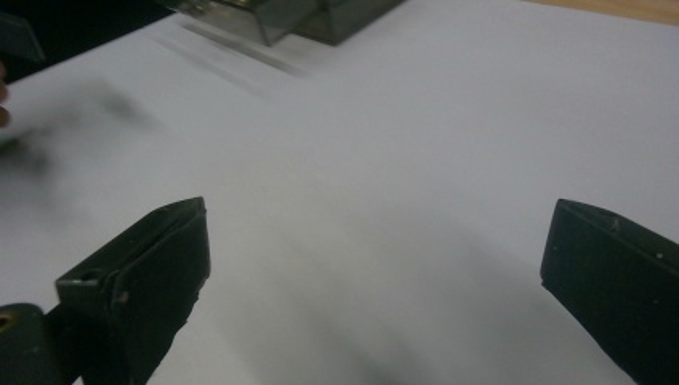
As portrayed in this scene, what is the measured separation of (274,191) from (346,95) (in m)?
0.108

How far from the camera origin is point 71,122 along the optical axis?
32.0 cm

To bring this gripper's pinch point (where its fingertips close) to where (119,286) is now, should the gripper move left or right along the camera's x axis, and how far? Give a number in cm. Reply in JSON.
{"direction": "left", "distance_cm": 4.5}

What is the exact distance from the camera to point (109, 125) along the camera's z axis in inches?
12.05

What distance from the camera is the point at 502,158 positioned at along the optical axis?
21.3 centimetres

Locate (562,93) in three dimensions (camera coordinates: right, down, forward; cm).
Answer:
(15.8, -6.9, 24.3)

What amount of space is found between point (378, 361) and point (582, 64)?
263 mm

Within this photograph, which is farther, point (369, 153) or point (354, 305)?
point (369, 153)

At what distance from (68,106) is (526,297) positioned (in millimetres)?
419

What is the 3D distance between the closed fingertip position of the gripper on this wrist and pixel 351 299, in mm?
72

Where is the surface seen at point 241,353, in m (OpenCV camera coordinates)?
(-0.045, 0.074, 0.159)

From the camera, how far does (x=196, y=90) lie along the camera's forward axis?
32.4 centimetres

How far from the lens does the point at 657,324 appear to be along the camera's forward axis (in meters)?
0.063

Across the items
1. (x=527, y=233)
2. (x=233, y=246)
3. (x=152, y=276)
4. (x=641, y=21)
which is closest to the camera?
(x=152, y=276)

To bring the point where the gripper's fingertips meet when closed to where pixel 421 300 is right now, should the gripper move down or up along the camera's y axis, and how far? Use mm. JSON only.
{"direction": "down", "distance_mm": 44}

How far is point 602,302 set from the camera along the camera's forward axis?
73 mm

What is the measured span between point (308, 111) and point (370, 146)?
0.068 meters

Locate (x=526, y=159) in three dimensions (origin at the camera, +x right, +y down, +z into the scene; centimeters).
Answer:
(11.3, -2.0, 20.9)

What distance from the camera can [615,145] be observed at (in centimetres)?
20.5

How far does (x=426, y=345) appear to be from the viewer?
0.149 m

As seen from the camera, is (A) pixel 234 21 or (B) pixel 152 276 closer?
(B) pixel 152 276

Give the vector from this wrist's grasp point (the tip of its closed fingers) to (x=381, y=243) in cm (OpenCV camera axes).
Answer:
(1.4, 2.1, 7.4)

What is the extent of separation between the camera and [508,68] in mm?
273

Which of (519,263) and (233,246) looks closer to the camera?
(519,263)

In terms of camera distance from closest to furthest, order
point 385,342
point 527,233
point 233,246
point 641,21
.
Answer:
point 385,342, point 527,233, point 233,246, point 641,21

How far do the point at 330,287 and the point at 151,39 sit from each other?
413mm

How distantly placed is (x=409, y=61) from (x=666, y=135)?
0.598 feet
